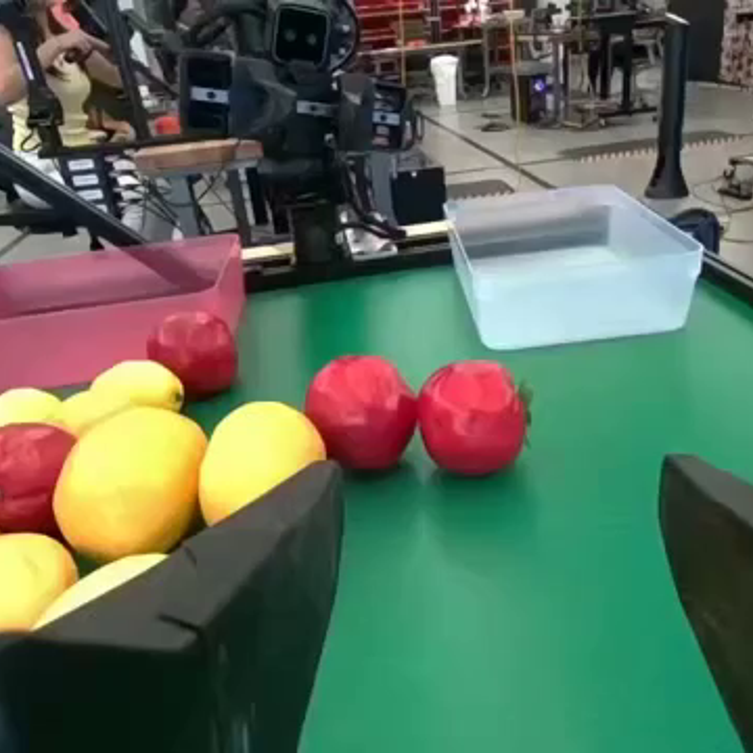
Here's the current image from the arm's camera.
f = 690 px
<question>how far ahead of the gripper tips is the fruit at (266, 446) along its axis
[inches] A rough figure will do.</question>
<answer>Still 9 inches.</answer>
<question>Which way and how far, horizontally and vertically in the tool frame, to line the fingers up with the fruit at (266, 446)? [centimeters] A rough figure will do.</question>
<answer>It's 9 centimeters left and 10 centimeters down.</answer>
